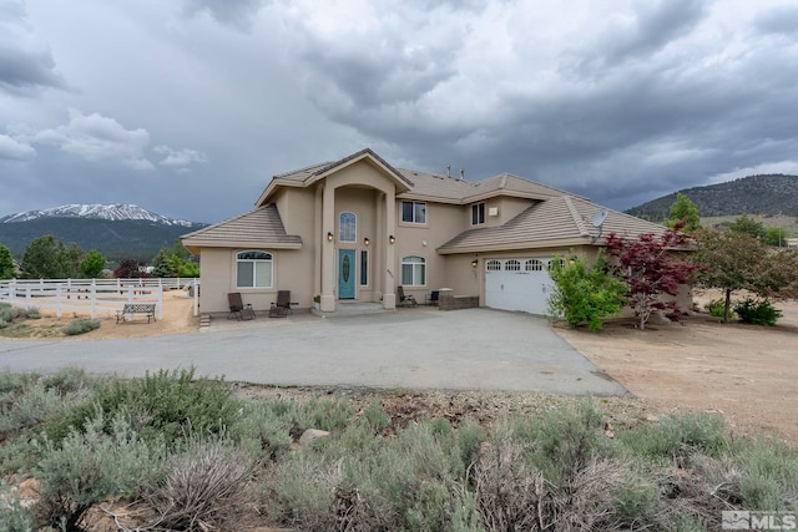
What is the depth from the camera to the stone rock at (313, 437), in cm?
420.7
